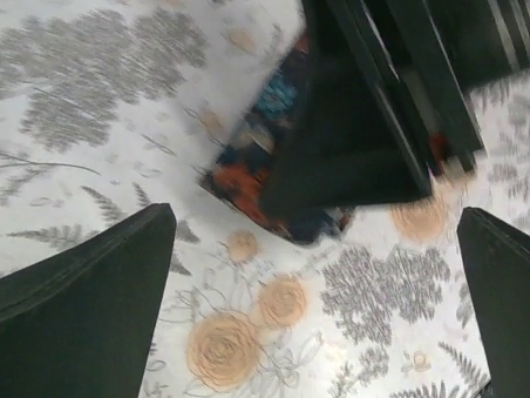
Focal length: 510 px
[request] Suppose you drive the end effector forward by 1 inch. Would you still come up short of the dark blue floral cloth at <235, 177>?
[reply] yes
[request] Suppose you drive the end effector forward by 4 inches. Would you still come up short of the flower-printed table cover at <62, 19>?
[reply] yes
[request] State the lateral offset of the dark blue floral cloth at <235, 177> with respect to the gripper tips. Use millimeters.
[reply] left: 38 millimeters
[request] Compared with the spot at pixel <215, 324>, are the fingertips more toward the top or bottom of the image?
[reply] top
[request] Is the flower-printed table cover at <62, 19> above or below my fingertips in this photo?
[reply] above
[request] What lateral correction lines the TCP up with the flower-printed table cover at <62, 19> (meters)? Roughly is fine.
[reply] left: 0.16 meters
